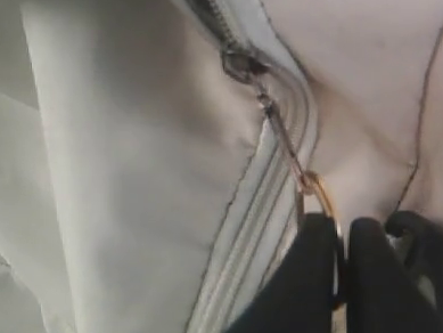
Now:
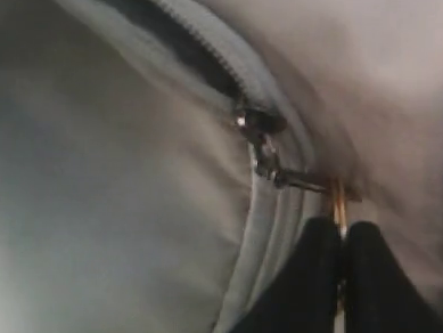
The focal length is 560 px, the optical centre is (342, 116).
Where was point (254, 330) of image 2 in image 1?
on the gripper
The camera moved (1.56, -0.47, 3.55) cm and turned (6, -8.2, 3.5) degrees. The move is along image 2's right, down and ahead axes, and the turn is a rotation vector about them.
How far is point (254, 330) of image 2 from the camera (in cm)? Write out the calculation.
Same point in image 1: it moves with the camera, so can't triangulate
Depth ≈ 7.9 cm
